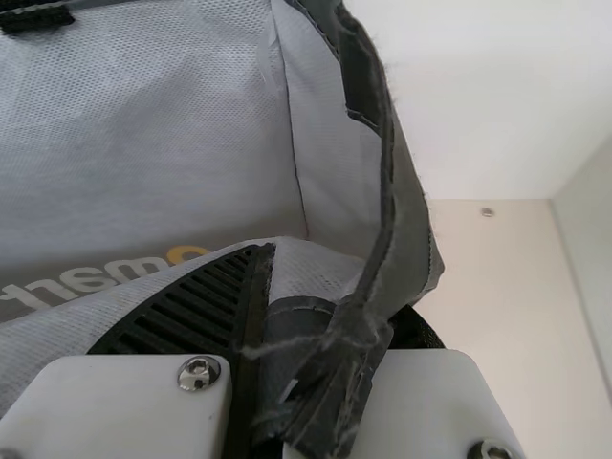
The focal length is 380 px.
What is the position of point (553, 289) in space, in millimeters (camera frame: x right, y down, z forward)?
(293, 72, 442)

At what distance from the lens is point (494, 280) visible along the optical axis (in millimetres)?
452

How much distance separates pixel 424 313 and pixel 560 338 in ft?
0.493

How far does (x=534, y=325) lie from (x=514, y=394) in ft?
0.269

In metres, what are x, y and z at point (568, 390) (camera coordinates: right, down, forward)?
(0.275, 0.170, 0.390)

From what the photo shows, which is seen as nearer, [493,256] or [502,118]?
[502,118]

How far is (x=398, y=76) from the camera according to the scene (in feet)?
1.119

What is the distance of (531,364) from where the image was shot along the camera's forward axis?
0.404m

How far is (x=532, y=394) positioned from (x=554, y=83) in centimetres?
31.2

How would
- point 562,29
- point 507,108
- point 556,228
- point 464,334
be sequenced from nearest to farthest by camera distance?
1. point 562,29
2. point 507,108
3. point 464,334
4. point 556,228

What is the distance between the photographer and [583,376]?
1.298 ft

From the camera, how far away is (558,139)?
401mm

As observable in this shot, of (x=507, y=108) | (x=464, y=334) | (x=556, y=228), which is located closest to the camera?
(x=507, y=108)

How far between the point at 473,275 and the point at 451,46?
26.8 centimetres

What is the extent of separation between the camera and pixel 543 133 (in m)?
0.394

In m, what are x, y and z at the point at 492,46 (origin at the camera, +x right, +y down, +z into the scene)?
(0.156, -0.153, 0.312)

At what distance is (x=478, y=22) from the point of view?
0.294 meters

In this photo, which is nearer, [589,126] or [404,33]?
[404,33]

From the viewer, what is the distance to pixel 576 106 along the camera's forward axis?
36.3 cm

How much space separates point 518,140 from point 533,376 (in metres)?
0.255

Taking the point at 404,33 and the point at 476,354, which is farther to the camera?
the point at 476,354

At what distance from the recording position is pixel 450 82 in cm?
34.5

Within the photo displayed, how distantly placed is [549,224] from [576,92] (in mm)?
192
